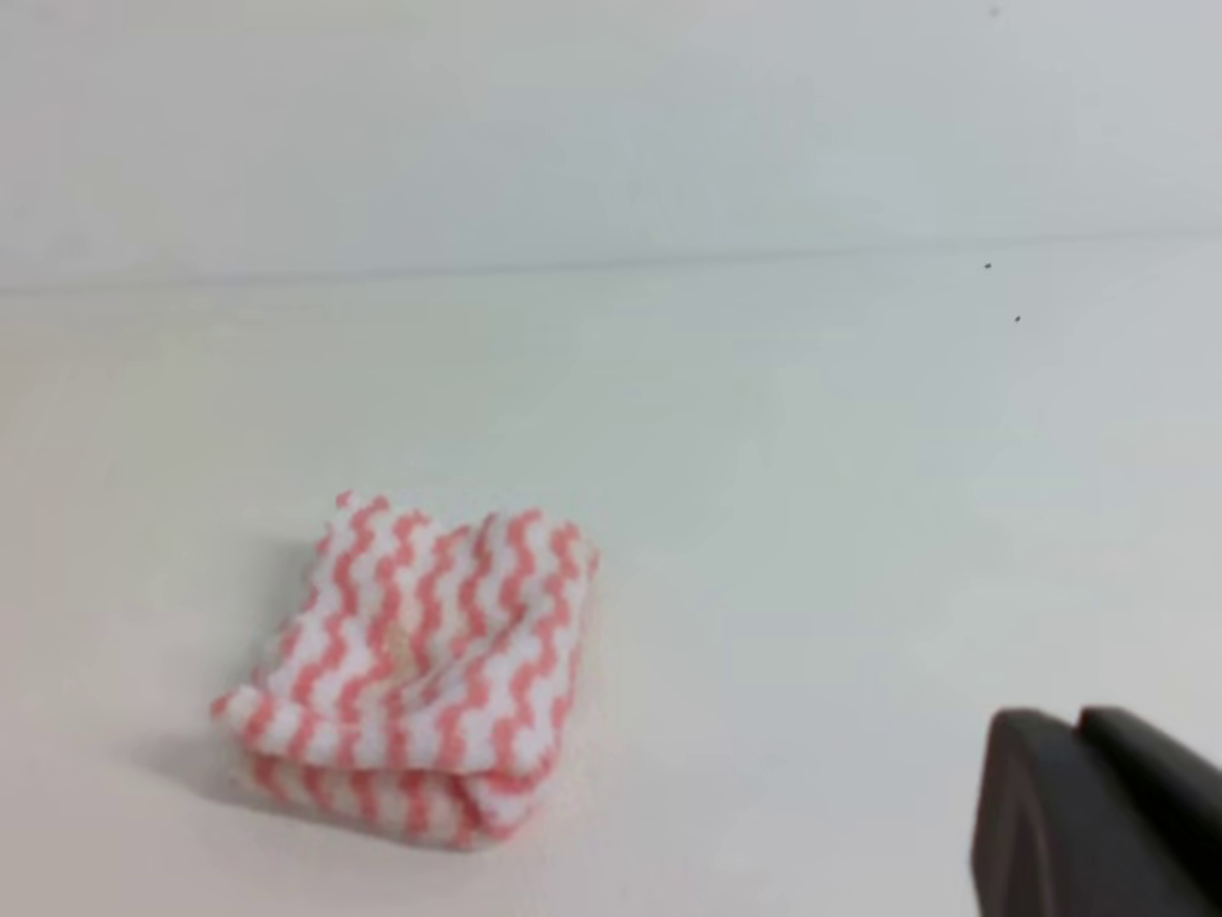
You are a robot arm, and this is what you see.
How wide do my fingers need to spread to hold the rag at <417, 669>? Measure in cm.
9.2 centimetres
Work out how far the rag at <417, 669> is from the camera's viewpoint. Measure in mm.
330 millimetres
